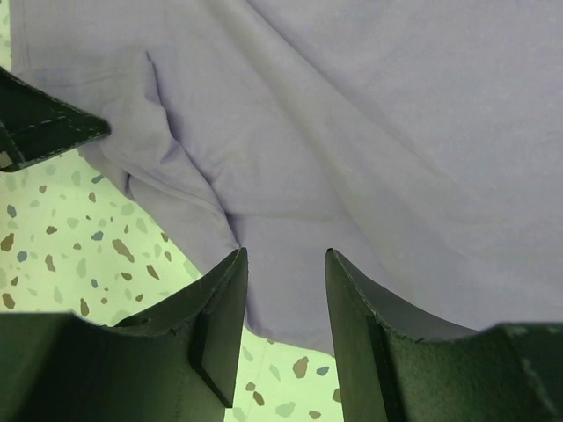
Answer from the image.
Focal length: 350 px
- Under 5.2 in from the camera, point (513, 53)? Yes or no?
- No.
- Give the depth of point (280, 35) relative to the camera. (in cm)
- The depth is 28 cm.
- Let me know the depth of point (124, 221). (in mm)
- It's 337 mm away.
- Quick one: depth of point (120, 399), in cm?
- Around 5 cm.
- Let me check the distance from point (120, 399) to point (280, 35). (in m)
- I'd say 0.29 m.
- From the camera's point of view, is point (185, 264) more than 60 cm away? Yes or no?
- No.
